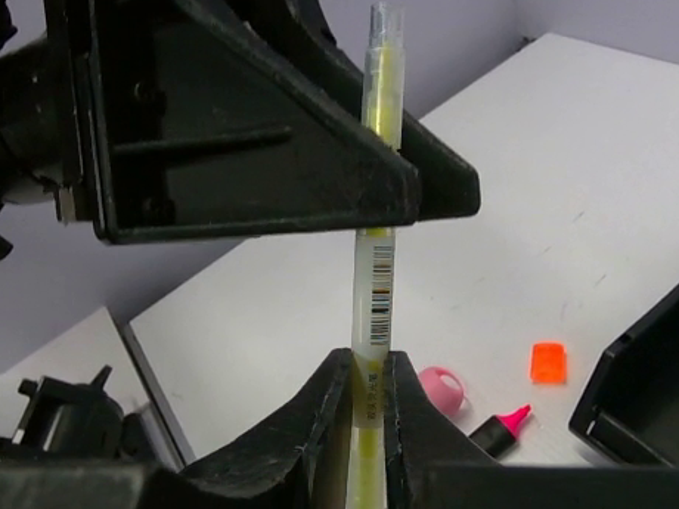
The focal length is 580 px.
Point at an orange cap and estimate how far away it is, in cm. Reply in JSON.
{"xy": [549, 359], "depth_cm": 46.9}
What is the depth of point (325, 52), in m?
0.175
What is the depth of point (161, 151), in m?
0.154
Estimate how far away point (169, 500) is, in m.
0.034
